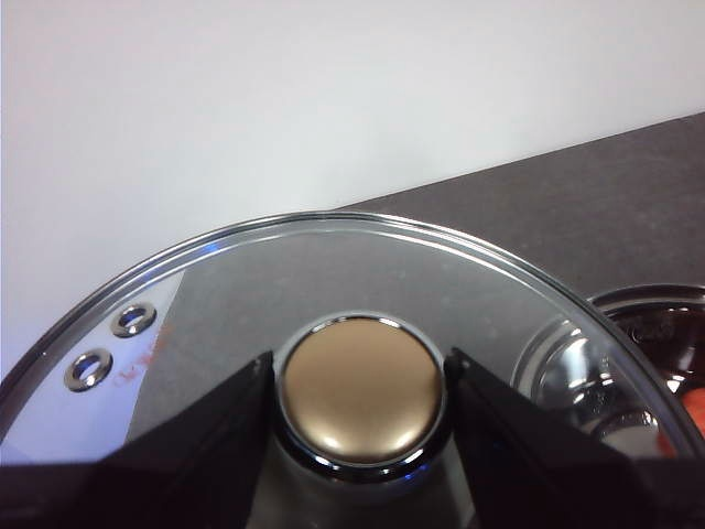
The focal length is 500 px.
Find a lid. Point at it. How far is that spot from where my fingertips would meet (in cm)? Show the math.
Where the fingertips would meet: pixel (360, 366), depth ≈ 13.3 cm
Lid: pixel (314, 308), depth ≈ 19.0 cm
Ahead = object depth - fingertip depth = 19.0 - 13.3 = 5.7 cm
Right of the fingertips ≈ -1.8 cm
Down from the fingertips ≈ -1.1 cm
Straight-line distance = √(ahead² + right² + down²) = √(5.7² + (-1.8)² + (-1.1)²) = 6.1 cm
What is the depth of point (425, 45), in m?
0.71
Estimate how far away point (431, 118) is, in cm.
78.3
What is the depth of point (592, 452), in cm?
8.0
